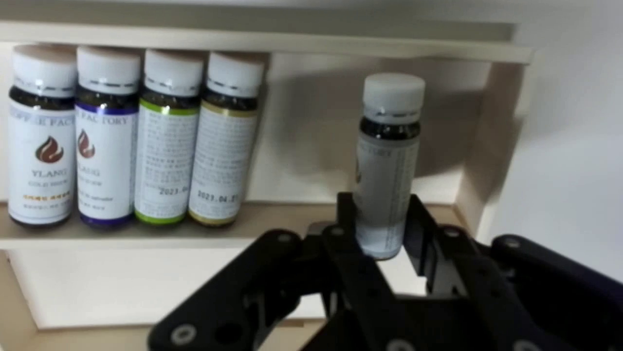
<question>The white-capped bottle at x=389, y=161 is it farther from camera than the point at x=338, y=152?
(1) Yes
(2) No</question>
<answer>2</answer>
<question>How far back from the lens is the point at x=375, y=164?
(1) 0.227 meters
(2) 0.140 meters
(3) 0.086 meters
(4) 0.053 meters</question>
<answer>2</answer>
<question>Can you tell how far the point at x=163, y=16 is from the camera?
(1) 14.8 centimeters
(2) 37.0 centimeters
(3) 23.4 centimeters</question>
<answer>1</answer>
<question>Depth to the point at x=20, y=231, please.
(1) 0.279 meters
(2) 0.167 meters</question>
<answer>2</answer>
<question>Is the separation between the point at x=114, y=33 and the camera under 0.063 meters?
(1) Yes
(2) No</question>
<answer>2</answer>
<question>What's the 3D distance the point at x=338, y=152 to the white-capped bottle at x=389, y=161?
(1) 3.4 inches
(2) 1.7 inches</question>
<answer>2</answer>
